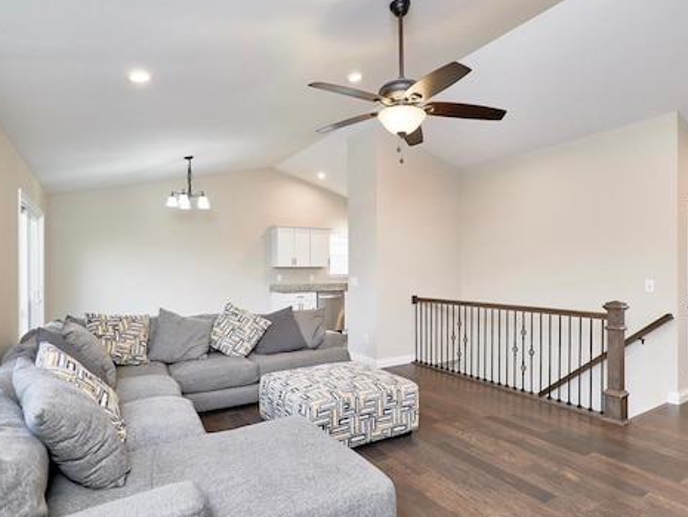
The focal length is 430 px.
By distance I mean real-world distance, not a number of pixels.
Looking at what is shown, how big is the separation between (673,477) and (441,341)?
319 centimetres

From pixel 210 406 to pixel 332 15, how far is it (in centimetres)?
314

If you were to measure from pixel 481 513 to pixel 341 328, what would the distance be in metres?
6.31

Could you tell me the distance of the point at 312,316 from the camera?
182 inches

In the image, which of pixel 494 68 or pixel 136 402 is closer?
pixel 136 402

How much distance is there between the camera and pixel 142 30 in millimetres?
2339

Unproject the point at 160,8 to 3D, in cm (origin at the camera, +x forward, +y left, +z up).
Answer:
(216, 88, 121)

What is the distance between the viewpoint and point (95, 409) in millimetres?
1826

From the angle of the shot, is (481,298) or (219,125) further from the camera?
(481,298)

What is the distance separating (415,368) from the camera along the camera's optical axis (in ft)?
17.2

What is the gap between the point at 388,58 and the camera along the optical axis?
11.1 ft

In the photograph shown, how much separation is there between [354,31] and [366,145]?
2.73 m

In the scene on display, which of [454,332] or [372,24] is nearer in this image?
[372,24]

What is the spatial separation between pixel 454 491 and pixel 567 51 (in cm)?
332

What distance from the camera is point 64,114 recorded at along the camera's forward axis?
342 centimetres

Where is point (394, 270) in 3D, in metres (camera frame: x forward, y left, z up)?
(5.45, -0.64, -0.15)

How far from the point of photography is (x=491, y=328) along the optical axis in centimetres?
522

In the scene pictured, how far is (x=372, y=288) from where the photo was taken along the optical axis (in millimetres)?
5381

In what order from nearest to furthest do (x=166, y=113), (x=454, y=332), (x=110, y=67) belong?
(x=110, y=67) < (x=166, y=113) < (x=454, y=332)

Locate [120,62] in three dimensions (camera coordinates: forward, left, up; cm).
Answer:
(269, 134, 117)

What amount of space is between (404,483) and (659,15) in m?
3.48

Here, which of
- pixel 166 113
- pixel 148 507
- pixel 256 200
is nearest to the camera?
pixel 148 507

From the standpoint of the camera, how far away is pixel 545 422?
3.38 meters
